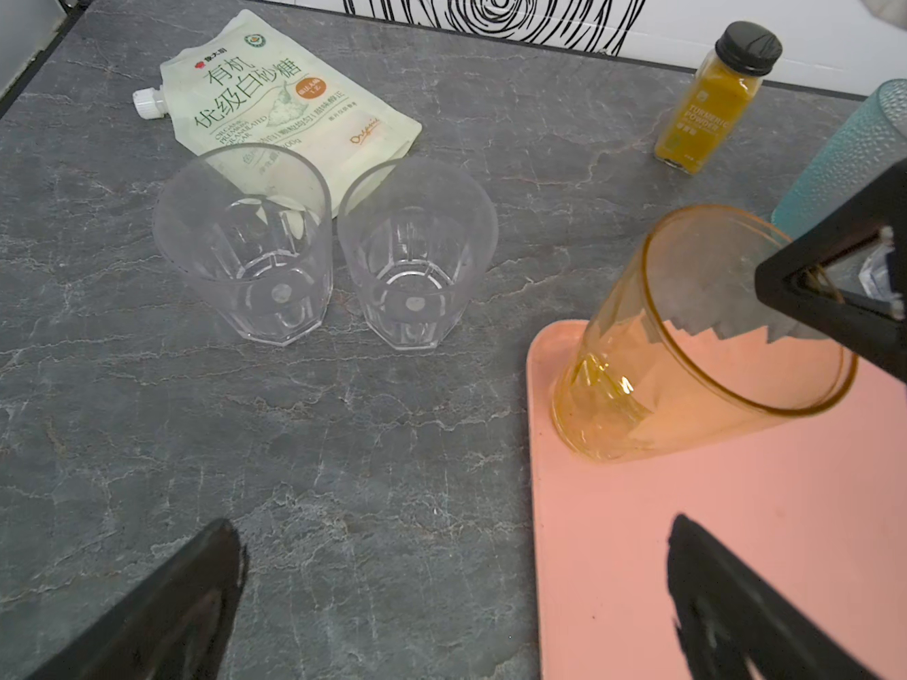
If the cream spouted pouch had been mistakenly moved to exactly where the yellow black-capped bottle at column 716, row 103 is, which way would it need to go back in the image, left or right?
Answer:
left
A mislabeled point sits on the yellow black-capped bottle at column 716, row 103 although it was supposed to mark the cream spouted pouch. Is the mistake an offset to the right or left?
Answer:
right
